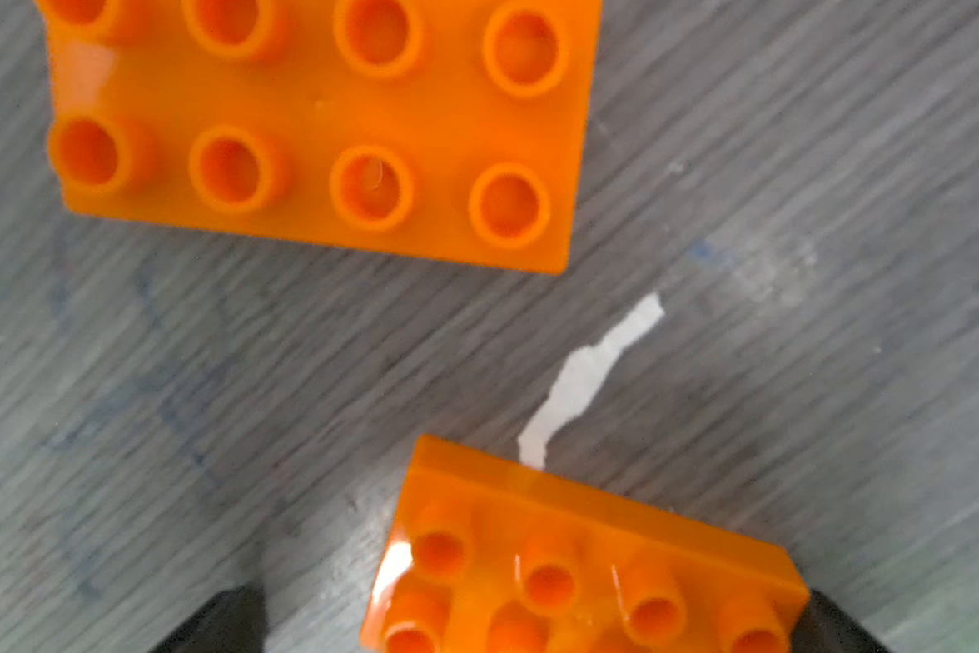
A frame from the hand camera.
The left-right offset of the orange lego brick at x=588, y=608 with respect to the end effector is 0.7 cm to the right.
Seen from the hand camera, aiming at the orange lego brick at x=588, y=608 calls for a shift up.
